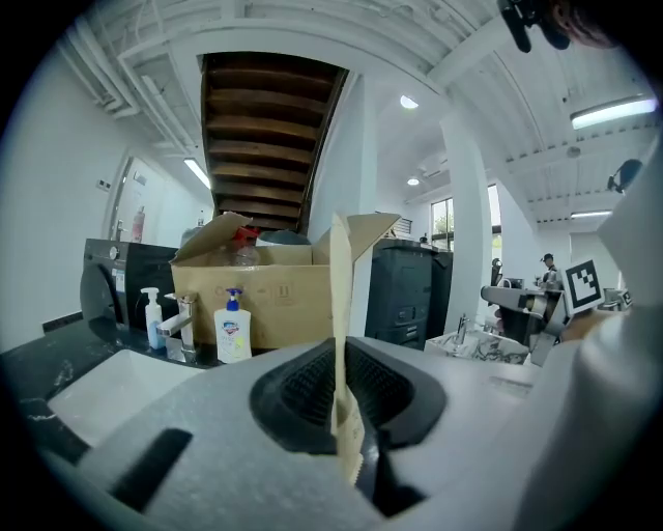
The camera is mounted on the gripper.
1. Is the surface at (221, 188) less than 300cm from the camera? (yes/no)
Yes.
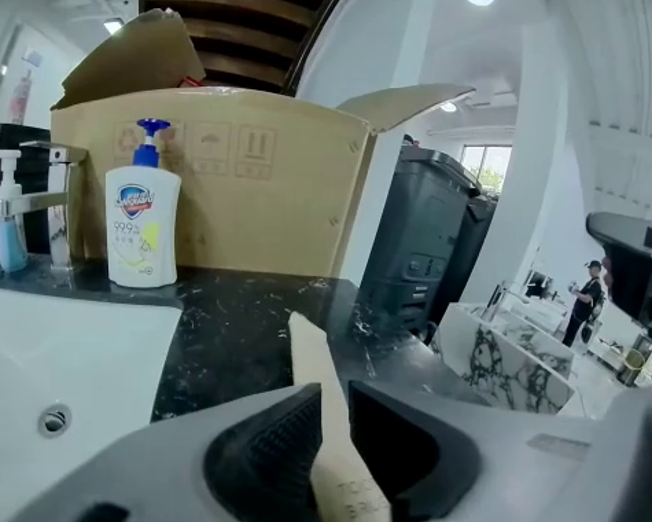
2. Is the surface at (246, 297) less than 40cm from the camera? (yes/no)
Yes.
